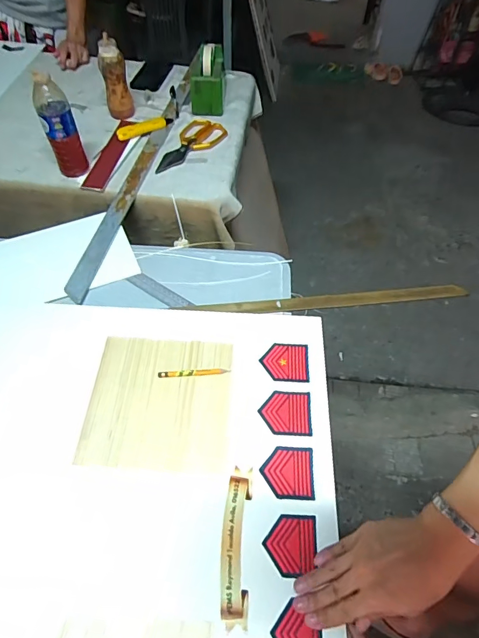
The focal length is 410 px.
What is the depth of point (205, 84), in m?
0.985
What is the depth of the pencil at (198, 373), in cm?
59.8
